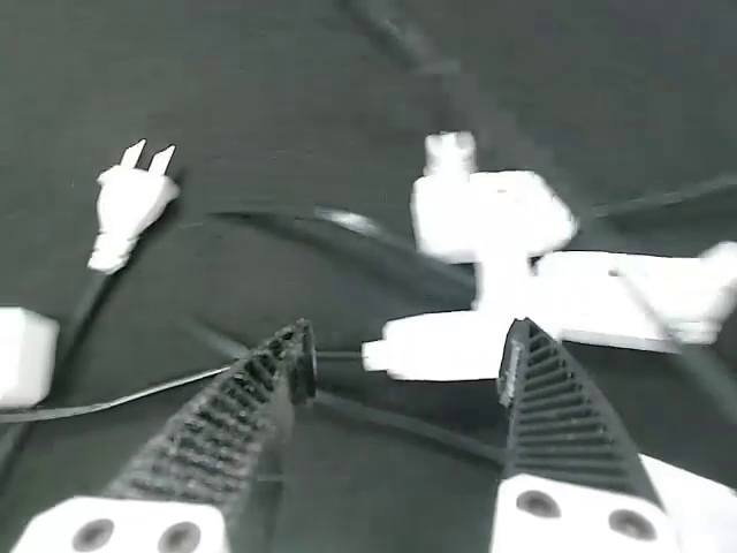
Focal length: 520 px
closer to camera: pixel column 408, row 146 or pixel column 562, row 369? pixel column 562, row 369
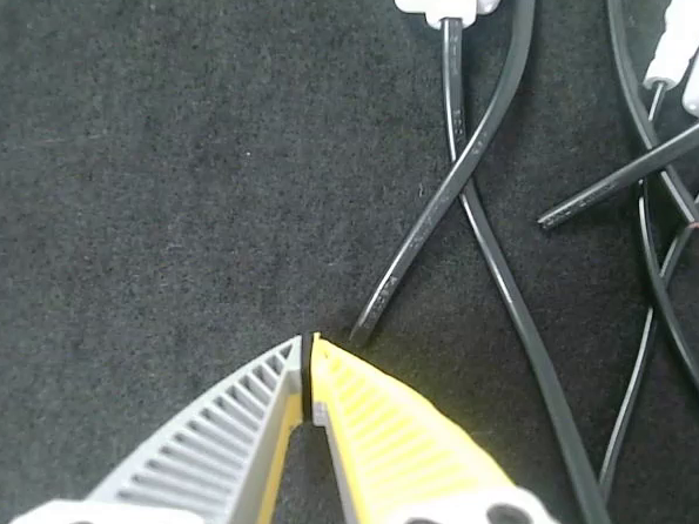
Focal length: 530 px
closer to camera: pixel column 219, row 400 or pixel column 92, row 397? pixel column 219, row 400
